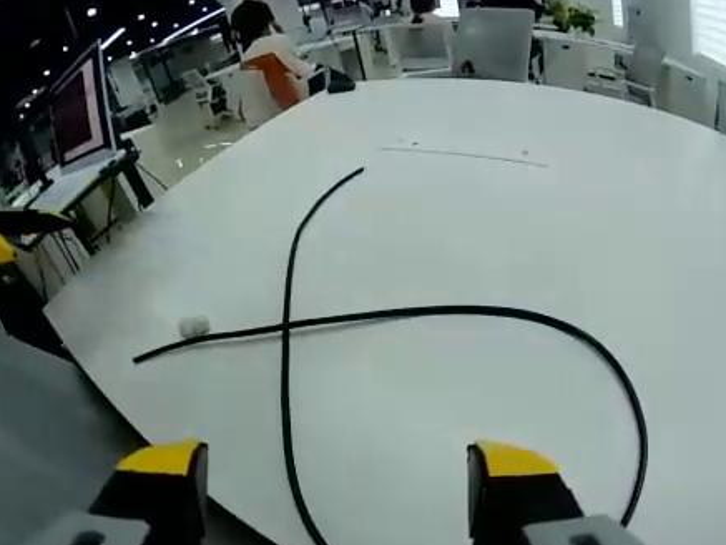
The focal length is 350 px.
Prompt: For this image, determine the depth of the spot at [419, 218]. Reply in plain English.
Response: About 42.5 cm from the camera.

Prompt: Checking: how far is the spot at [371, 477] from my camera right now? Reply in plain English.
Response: It's 21.0 cm away.

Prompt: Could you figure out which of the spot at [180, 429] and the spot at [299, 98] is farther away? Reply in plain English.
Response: The more distant is the spot at [299, 98].

